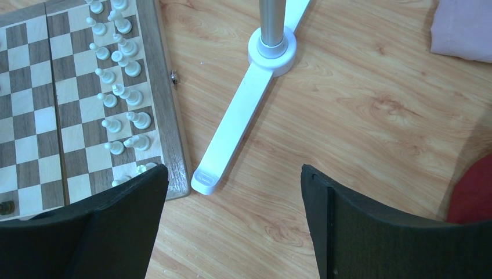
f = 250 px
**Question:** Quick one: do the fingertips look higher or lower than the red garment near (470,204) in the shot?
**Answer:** Higher.

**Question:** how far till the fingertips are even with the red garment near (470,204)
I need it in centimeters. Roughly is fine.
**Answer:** 3

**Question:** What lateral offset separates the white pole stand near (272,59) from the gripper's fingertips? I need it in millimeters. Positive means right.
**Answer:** 38

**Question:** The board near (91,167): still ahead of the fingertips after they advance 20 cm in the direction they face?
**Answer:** No.

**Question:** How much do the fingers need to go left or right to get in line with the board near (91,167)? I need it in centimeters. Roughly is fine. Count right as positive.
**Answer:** -17

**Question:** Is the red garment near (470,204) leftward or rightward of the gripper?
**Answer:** right

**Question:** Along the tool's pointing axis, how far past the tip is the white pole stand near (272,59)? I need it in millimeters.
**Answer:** 173

